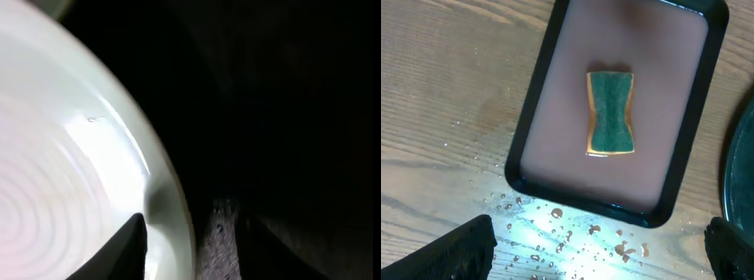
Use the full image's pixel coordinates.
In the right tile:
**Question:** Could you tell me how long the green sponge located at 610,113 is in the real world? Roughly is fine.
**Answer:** Approximately 9 centimetres

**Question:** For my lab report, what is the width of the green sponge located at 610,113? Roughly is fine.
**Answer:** Approximately 5 centimetres

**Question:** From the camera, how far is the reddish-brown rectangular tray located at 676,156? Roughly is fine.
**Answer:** Approximately 31 centimetres

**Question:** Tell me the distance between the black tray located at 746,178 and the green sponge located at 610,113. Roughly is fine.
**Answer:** Approximately 20 centimetres

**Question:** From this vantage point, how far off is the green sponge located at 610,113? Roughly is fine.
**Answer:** Approximately 28 centimetres

